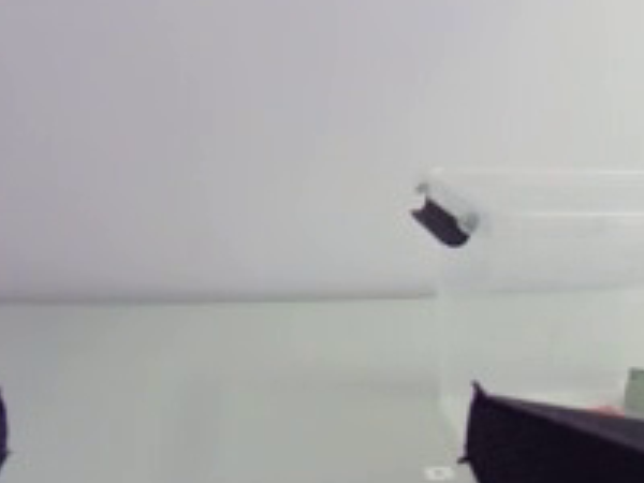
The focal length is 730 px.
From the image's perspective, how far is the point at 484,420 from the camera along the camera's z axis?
10.7 centimetres

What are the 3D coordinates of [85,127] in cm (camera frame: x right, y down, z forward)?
(-24.8, -12.1, 73.3)

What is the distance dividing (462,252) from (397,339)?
0.292 metres

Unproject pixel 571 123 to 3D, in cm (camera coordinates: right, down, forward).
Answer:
(29.0, -13.3, 80.2)

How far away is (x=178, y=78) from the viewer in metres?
0.734

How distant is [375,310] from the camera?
0.786 m

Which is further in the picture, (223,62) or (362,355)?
(223,62)

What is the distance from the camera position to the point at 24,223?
0.750m

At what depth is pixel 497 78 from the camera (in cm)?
77.7

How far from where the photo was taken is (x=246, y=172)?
0.768 metres

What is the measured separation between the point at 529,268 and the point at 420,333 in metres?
0.331

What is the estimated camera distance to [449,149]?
790 mm

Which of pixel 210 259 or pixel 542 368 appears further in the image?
pixel 210 259

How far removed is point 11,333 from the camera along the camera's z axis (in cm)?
67.7

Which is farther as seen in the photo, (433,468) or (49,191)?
(49,191)

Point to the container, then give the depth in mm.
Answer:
[619, 249], 392 mm

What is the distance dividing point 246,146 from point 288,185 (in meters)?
0.061

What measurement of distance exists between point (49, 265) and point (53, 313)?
5.9cm
